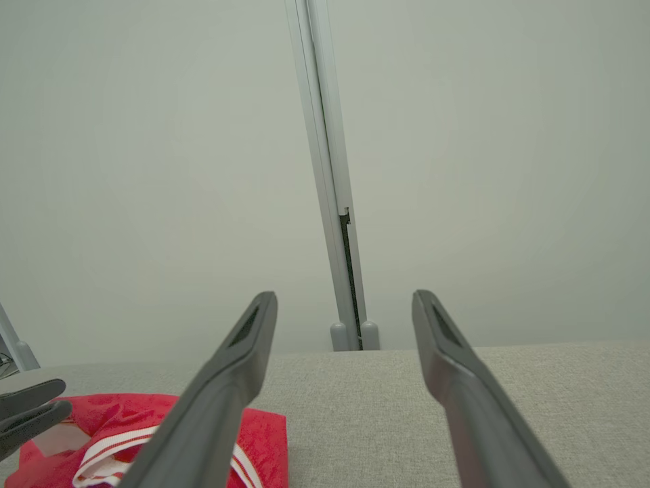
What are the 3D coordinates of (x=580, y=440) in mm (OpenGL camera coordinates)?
(199, -152, -235)

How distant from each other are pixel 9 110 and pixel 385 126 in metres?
0.84

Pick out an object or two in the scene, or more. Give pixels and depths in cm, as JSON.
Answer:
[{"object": "garment", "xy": [101, 413], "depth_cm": 21.5}]

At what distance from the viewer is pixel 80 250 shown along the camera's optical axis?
84.2 centimetres

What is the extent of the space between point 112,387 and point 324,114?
55.9cm

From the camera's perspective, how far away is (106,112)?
729mm

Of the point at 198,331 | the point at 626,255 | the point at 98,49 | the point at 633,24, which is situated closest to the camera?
the point at 633,24

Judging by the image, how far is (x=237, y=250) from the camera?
2.498ft

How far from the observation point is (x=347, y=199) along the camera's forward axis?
681 millimetres

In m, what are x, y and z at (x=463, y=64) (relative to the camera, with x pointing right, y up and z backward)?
(0.235, 0.305, -0.579)

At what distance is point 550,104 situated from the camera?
568mm

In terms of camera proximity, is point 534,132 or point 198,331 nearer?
point 534,132

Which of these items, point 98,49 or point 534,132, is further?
point 98,49

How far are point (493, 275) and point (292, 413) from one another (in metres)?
0.52

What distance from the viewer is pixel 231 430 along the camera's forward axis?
0.226 ft

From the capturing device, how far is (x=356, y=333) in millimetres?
778

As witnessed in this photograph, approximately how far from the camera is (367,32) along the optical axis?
0.60 metres

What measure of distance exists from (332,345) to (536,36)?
71.0 centimetres
